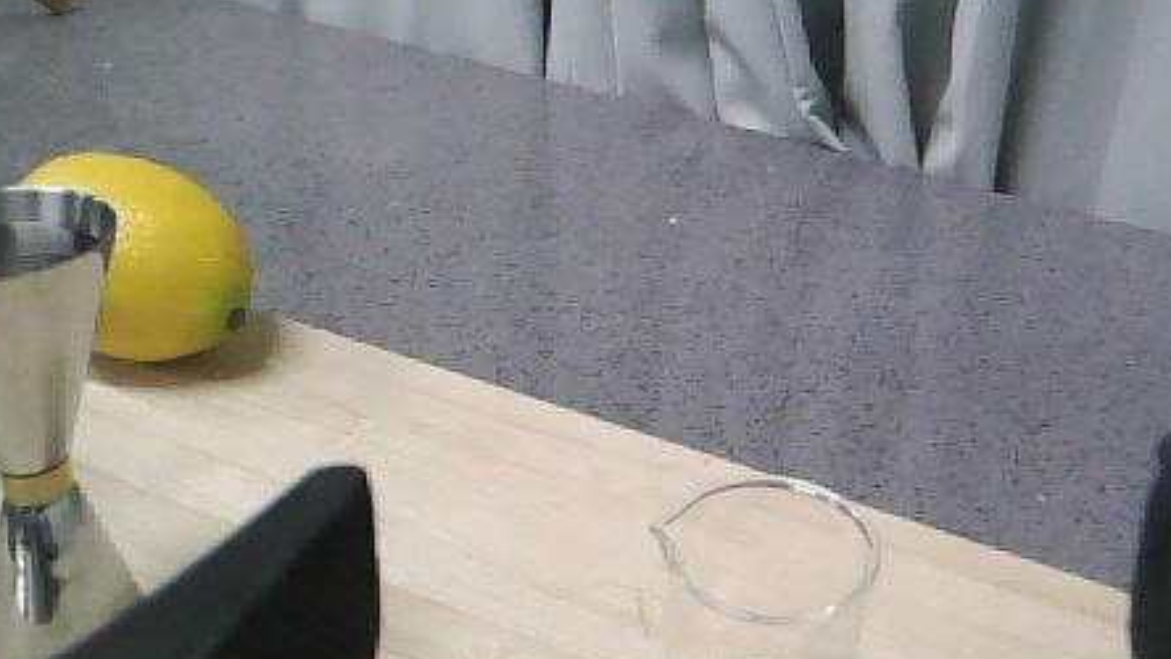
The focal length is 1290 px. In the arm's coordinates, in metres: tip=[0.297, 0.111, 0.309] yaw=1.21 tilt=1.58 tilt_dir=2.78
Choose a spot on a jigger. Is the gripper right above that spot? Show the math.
Jigger: pixel (14, 254)
Going straight down, the gripper lands: below the picture
Error right in the picture ≈ -0.166 m
Error up in the picture ≈ 0.173 m
Picture right, in the arm's axes = (cos(yaw), sin(yaw)) = (cos(1.21), sin(1.21)) = (0.353, 0.936)
Picture up, in the arm's axes = (-sin(yaw), cos(yaw)) = (-0.936, 0.353)
Move = error right * picture right + error up * picture up = -0.166 * (0.353, 0.936) + 0.173 * (-0.936, 0.353) = (-0.221, -0.094) m
Target = tip + move = (0.297, 0.111) + (-0.221, -0.094) = (0.076, 0.017) m
Distance to move = sqrt((-0.221)^2 + (-0.094)^2) = 0.240 m
Lined up (within 0.02 m)? 0.240 >= 0.02, so no
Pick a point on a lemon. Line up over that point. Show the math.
Lemon: pixel (178, 286)
Going straight down, the gripper lands: below the picture
Error right in the picture ≈ -0.179 m
Error up in the picture ≈ 0.278 m
Picture right, in the arm's axes = (cos(yaw), sin(yaw)) = (cos(1.21), sin(1.21)) = (0.353, 0.936)
Picture up, in the arm's axes = (-sin(yaw), cos(yaw)) = (-0.936, 0.353)
Move = error right * picture right + error up * picture up = -0.179 * (0.353, 0.936) + 0.278 * (-0.936, 0.353) = (-0.323, -0.069) m
Target = tip + move = (0.297, 0.111) + (-0.323, -0.069) = (-0.026, 0.042) m
Distance to move = sqrt((-0.323)^2 + (-0.069)^2) = 0.330 m
Already lined up (within 0.02 m)? 0.330 >= 0.02, so no
